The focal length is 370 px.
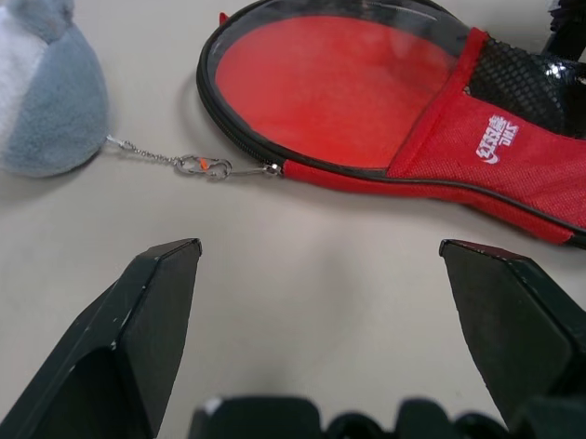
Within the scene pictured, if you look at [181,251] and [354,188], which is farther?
[354,188]

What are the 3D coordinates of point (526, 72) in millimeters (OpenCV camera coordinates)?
(136, -86, 211)

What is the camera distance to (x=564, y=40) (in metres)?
0.226

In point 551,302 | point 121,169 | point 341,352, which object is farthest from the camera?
point 121,169

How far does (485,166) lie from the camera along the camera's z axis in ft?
0.610

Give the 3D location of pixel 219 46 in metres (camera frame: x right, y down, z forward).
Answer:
(-0.048, -0.114, 0.239)

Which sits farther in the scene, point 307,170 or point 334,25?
point 334,25

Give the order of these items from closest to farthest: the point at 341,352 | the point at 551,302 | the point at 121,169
1. the point at 551,302
2. the point at 341,352
3. the point at 121,169

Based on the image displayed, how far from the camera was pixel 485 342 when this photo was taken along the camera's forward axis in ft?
0.262

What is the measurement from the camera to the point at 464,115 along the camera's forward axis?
0.669 ft

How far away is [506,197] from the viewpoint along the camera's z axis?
176mm

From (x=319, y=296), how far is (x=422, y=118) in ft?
0.395

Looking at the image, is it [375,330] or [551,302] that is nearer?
[551,302]

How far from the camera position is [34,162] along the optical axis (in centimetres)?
17.5

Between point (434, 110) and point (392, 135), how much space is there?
0.094ft

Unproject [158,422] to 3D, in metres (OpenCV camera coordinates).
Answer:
(-0.026, 0.039, 0.069)

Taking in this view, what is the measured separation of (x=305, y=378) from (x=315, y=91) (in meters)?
0.166

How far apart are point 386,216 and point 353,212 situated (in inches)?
0.63

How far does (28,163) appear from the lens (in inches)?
6.79

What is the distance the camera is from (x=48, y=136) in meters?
0.170

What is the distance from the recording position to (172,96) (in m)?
0.224

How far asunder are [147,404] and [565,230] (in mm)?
185

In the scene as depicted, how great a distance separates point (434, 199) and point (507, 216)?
0.113ft
